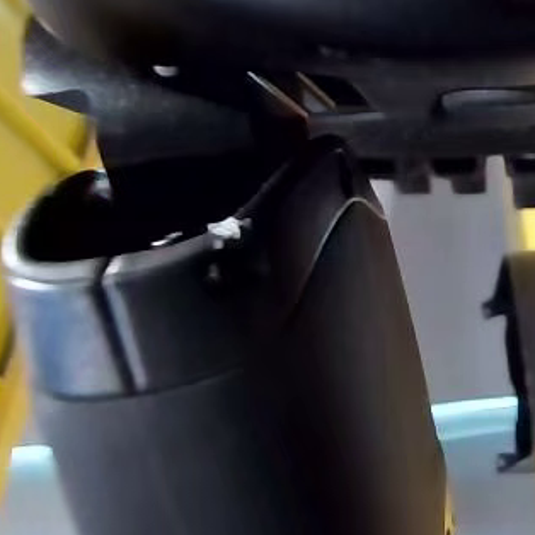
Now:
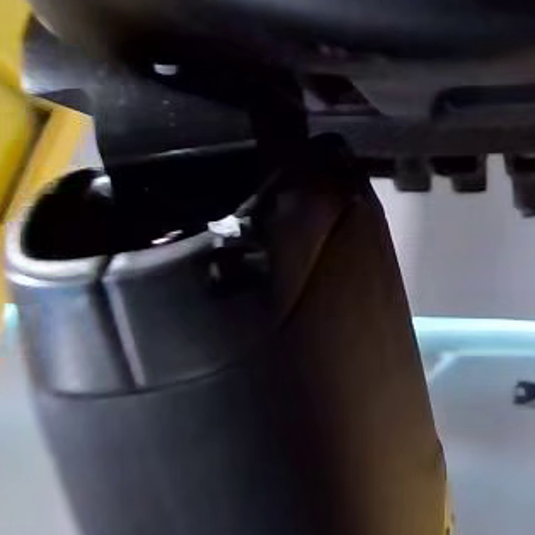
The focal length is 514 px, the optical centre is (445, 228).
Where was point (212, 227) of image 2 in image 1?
on the gripper
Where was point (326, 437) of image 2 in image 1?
on the gripper
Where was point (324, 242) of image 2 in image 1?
on the gripper
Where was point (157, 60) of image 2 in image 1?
on the gripper
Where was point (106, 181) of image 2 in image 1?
on the gripper
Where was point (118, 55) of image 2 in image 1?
on the gripper
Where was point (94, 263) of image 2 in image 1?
on the gripper
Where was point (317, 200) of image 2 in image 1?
on the gripper
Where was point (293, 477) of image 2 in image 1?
on the gripper
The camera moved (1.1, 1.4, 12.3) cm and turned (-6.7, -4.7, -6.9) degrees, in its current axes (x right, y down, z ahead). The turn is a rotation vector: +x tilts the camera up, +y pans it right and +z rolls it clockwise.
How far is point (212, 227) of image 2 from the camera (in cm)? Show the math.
Same point in image 1: it moves with the camera, so can't triangulate
Depth by eye ≈ 5.3 cm
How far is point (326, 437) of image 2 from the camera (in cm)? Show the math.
Same point in image 1: it moves with the camera, so can't triangulate
Depth by eye ≈ 6.1 cm
